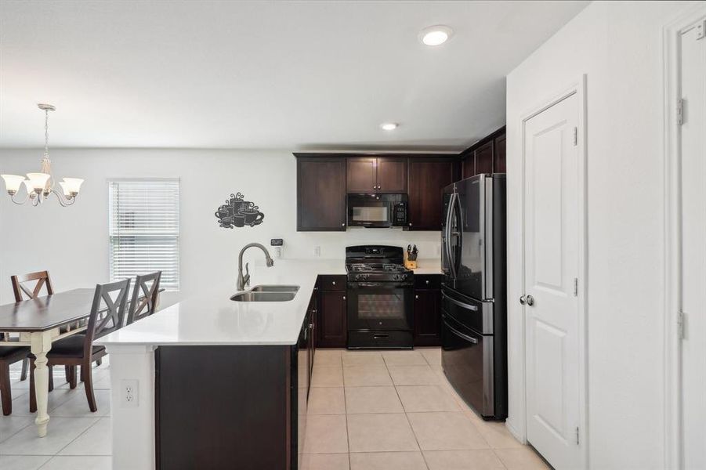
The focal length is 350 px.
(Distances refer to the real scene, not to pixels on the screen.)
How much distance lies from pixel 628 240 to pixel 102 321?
11.6 ft

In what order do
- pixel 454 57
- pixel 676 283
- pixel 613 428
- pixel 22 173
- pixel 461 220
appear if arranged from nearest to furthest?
pixel 676 283, pixel 613 428, pixel 454 57, pixel 461 220, pixel 22 173

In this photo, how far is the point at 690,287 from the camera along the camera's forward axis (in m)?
1.21

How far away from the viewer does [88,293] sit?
3486 mm

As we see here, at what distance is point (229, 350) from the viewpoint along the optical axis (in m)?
1.66

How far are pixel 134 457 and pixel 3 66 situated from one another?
2521 mm

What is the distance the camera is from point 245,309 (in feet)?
7.38

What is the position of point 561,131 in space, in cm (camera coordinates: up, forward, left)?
(54, 185, -109)

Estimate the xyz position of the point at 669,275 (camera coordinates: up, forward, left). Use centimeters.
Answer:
(-14, 127, -114)

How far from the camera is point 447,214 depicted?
118 inches

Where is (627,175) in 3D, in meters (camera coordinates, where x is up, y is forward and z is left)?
(0.24, 1.44, -1.12)

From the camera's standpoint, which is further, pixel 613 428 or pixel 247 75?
pixel 247 75

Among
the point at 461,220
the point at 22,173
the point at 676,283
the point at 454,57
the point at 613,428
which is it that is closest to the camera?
the point at 676,283

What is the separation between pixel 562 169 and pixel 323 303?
9.63 ft

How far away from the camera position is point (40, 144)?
167 inches

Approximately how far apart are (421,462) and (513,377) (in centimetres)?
80

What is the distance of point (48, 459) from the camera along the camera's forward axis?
2131mm

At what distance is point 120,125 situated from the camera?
3527 mm

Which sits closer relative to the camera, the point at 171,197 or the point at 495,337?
the point at 495,337

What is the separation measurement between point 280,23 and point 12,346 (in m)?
2.96

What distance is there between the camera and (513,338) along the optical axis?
229 cm

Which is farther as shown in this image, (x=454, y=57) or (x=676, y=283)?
(x=454, y=57)

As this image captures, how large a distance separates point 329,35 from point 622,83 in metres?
1.40
